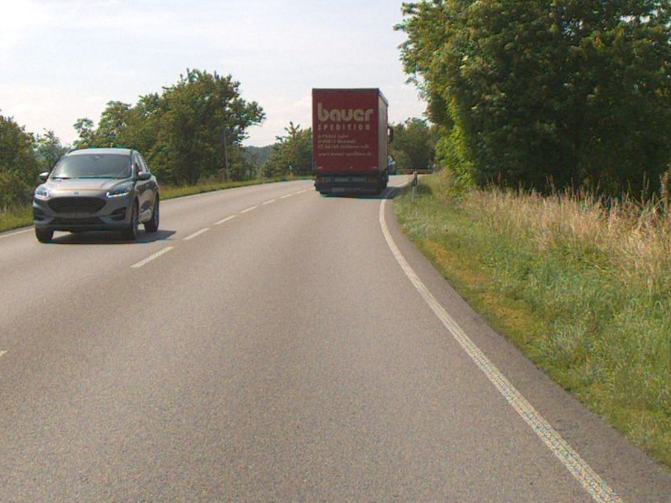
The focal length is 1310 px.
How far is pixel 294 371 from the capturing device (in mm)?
9375

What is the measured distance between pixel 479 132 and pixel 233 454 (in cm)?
2859

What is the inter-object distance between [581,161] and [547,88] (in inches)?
213

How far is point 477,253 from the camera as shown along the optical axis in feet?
68.6

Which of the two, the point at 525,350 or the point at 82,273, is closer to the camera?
the point at 525,350

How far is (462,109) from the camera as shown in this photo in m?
35.4

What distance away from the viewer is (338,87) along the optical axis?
48.9 m

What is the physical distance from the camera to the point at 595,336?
10.7 meters

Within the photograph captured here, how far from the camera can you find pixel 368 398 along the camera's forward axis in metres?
8.37

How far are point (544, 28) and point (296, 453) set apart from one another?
91.6 feet

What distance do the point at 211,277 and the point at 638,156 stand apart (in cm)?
2203

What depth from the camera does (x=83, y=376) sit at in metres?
9.06

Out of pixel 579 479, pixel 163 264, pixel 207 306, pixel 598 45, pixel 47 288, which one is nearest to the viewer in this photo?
pixel 579 479

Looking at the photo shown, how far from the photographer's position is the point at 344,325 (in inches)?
478

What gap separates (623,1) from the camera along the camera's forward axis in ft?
111

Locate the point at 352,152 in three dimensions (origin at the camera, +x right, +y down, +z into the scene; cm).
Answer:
(62, -356, 4900)

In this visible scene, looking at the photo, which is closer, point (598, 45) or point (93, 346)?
point (93, 346)

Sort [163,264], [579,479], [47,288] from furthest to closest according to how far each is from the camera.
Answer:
1. [163,264]
2. [47,288]
3. [579,479]

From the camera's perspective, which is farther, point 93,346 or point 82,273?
point 82,273

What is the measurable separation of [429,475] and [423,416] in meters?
1.31

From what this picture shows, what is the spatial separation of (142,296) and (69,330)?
288cm

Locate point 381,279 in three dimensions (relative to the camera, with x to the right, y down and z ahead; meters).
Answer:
(0.58, 0.33, 16.35)

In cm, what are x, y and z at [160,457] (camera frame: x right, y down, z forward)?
(-89, 99, 671)
